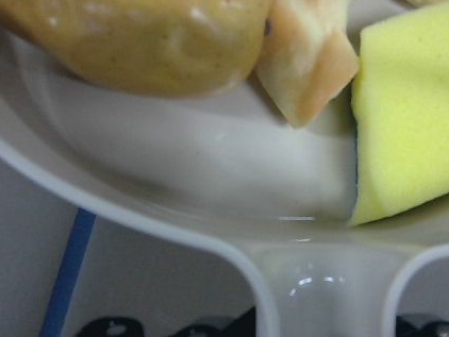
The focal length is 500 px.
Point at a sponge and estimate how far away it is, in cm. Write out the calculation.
Pixel: (436, 122)
Edges: (371, 26), (442, 193)
Apparent size = √((442 − 371)² + (193 − 26)²) = 181 px
Physical size ≈ 6.6 cm
Depth = focal length × physical size / apparent size = 500 × 6.6 / 181 = 18.2 cm
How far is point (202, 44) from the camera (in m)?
0.148
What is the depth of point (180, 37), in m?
0.145
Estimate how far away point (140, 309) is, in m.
0.248
